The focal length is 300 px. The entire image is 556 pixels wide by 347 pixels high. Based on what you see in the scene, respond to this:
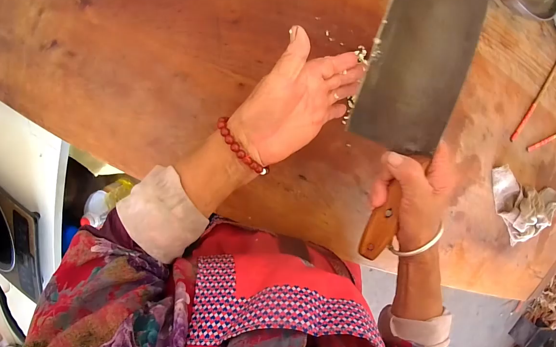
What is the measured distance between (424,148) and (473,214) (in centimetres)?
25.2

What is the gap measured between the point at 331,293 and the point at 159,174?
187 millimetres

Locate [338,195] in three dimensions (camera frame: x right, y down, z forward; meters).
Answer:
(0.083, 0.031, 0.404)

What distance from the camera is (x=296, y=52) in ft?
0.735

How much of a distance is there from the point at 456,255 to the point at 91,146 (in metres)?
0.631

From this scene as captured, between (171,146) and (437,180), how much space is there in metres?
0.333

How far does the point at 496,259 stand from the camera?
1.438ft

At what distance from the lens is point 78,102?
0.384 metres

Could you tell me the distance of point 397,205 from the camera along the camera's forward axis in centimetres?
26.7

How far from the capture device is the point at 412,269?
27.2 centimetres

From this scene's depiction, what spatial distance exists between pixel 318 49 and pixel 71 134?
16.08 inches

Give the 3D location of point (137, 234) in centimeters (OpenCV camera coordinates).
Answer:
(-12.7, 5.7, 24.4)

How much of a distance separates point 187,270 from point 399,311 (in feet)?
0.757

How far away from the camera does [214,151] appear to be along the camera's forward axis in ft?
0.832

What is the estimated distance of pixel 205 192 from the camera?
259 millimetres

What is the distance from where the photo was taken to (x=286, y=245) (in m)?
0.368

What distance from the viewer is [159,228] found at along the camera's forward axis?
0.815 feet

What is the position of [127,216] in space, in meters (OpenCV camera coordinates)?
(-0.139, 0.041, 0.247)
